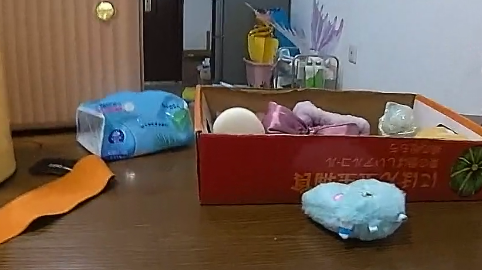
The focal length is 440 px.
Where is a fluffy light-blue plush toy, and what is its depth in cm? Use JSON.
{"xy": [354, 208], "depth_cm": 34.0}
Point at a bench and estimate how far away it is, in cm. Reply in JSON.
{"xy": [228, 267], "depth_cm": 32.3}
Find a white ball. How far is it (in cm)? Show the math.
Position in the image: (238, 122)
Endpoints: (215, 120), (261, 121)
Span in the image = √((261 - 215)² + (121 - 120)²) = 46 px
Physical span ≈ 5.3 cm
Depth = focal length × physical span / span in the image = 440 × 5.3 / 46 = 50.7 cm
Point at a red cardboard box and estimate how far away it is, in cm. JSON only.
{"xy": [346, 164], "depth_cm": 40.4}
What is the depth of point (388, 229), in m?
0.342
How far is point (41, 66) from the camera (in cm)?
57.5
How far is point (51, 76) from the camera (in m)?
0.584
